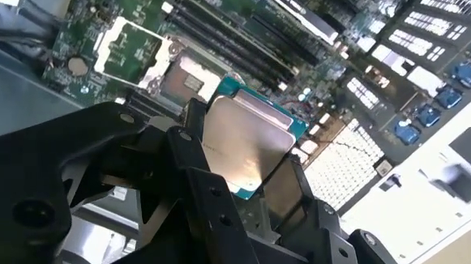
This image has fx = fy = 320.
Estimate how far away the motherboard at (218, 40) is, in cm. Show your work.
Real size ≈ 32.3 cm
Edges: (56, 40), (358, 40)
Size in pixels = 358 - 56 = 302 px
Distance = focal length · real size / size in pixels = 320 · 32.3 / 302 = 34.2 cm
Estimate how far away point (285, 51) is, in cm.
34.7
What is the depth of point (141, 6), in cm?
32.0
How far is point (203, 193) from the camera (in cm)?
8.2
